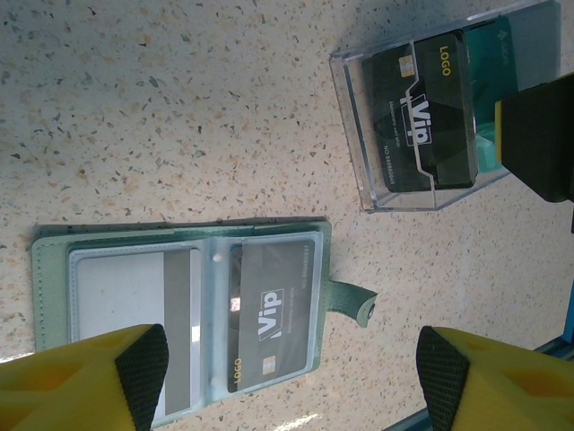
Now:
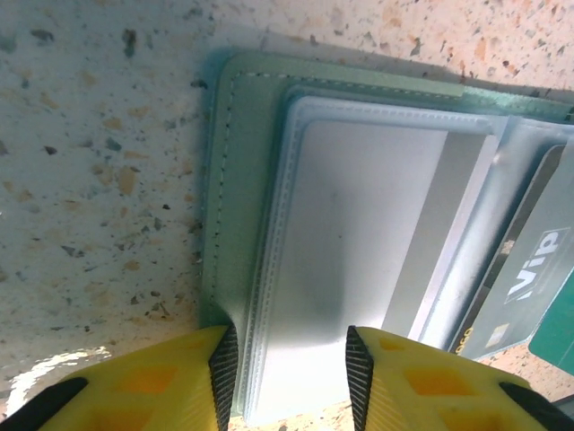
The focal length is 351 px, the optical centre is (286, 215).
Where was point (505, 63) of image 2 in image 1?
[189, 209]
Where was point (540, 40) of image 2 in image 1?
[207, 196]
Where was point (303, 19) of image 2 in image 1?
[56, 211]
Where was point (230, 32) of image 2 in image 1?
[16, 223]
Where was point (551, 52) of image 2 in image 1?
[218, 200]
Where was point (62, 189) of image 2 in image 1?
out of view
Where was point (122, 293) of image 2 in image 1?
out of view
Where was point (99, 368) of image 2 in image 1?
on the gripper
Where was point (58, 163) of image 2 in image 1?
out of view
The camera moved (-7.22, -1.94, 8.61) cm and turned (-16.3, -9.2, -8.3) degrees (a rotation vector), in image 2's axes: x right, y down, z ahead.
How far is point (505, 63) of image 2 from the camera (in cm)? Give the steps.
Same point in image 1: (189, 209)
Lens distortion: small
With the camera's turn undone = (189, 209) rotated by (16.3, 9.2, 8.3) degrees = (254, 97)
Shift in x = 254 − 505 = -251 px
Pixels from centre = 254 − 286 = -32 px
Depth = (focal length × move right − pixels from centre × move ahead) / shift = (351 × (-7.22) − (-32) × 8.61) / (-251) = (-2534.22 − (-275.52)) / (-251) = -2258.7 / (-251) = 9.0 cm
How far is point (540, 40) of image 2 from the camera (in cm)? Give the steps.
Same point in image 1: (207, 196)
Lens distortion: small
With the camera's turn undone = (207, 196) rotated by (16.3, 9.2, 8.3) degrees = (273, 85)
Shift in x = 273 − 540 = -267 px
Pixels from centre = 273 − 286 = -13 px
Depth = (focal length × move right − pixels from centre × move ahead) / shift = (351 × (-7.22) − (-13) × 8.61) / (-267) = (-2534.22 − (-111.93)) / (-267) = -2422.29 / (-267) = 9.1 cm
